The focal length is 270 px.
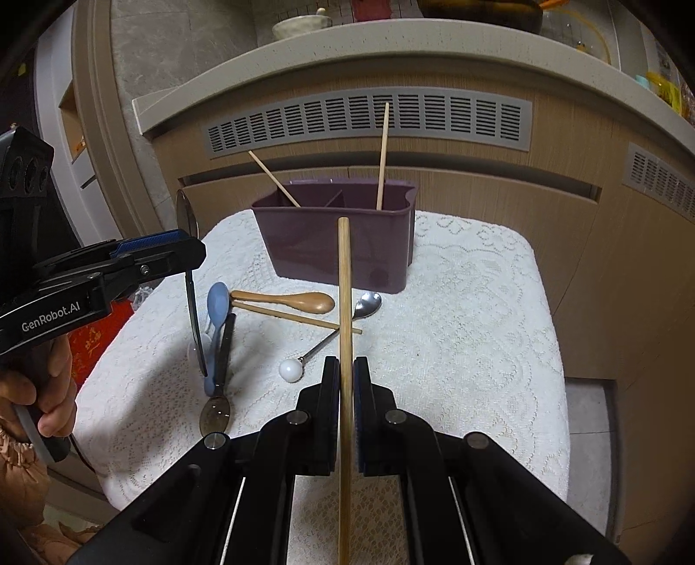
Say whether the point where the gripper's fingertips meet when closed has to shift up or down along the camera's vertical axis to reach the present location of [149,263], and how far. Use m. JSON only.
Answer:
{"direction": "up", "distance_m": 0.053}

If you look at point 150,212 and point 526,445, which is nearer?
point 526,445

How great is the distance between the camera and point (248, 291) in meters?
0.356

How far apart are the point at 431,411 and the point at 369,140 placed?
385mm

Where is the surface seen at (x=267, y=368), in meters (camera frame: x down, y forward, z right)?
(0.076, 0.263, -0.081)

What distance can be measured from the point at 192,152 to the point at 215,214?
0.171m

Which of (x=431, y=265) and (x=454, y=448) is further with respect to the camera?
(x=431, y=265)

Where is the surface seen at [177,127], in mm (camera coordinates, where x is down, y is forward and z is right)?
(-384, 434, -386)

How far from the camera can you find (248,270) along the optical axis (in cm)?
39.1

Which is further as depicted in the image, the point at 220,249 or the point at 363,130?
the point at 220,249

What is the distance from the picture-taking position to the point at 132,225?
0.517 m

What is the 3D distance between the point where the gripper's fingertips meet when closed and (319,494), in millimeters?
129

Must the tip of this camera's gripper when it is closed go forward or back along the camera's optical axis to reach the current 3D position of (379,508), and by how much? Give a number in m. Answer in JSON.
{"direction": "forward", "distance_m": 0.026}

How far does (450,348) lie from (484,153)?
0.297 metres

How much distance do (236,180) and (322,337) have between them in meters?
0.420

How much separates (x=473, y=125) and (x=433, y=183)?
0.120 meters

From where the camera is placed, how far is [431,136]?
33.6 cm

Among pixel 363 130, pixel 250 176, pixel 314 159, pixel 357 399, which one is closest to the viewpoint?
pixel 357 399

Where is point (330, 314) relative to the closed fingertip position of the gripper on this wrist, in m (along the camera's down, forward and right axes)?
(-0.014, 0.178, -0.018)

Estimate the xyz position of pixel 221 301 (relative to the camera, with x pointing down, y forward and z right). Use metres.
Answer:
(0.009, 0.324, -0.163)

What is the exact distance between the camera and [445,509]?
0.046 metres

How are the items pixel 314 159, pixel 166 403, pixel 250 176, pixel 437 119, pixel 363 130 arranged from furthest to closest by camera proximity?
pixel 250 176 → pixel 314 159 → pixel 363 130 → pixel 437 119 → pixel 166 403

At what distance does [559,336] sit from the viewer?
1.616 feet

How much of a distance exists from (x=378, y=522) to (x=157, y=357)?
321 mm

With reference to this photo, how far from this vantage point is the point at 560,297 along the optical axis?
0.429 m

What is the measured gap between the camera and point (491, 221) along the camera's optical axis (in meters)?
0.395

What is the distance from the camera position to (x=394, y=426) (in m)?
0.080
